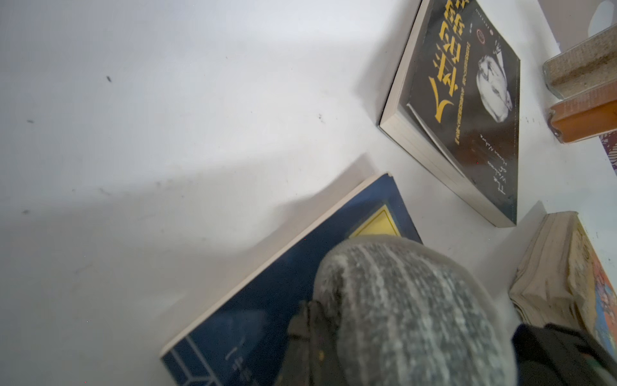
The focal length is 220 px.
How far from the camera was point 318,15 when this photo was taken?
0.495 feet

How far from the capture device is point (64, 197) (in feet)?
0.259

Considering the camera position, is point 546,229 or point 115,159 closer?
point 115,159

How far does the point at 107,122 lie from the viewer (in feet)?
0.290

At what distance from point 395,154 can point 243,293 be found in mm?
129

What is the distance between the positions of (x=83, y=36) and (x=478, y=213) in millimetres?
270

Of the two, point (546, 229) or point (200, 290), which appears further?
point (546, 229)

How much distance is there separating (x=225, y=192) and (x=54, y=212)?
0.190 feet

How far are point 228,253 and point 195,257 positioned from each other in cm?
1.3

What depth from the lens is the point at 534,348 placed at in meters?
0.101

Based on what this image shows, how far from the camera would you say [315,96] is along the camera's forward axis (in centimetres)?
13.5

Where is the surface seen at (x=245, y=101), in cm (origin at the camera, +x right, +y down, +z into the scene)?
(-3.3, -4.4, 11.5)

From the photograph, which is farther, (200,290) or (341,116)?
(341,116)

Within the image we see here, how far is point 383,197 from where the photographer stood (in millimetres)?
131

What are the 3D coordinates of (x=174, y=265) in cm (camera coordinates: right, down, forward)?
(-5.5, 2.9, 8.9)

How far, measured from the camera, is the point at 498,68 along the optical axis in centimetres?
22.9

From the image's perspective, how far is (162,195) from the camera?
0.299ft

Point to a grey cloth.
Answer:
[400, 317]
